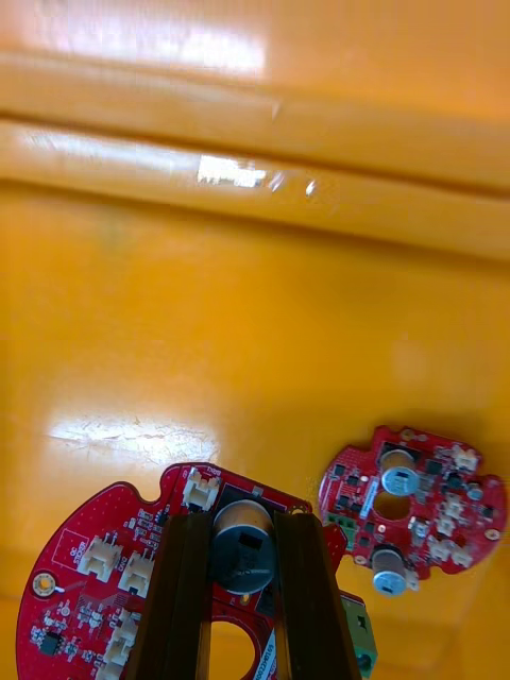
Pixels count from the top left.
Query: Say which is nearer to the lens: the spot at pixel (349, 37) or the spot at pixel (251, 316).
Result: The spot at pixel (349, 37).
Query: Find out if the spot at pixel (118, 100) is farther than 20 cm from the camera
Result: No.
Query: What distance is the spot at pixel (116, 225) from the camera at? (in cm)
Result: ~18.4 cm.
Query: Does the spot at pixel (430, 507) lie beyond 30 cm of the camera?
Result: No.
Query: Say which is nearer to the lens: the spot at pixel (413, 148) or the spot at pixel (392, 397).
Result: The spot at pixel (413, 148).
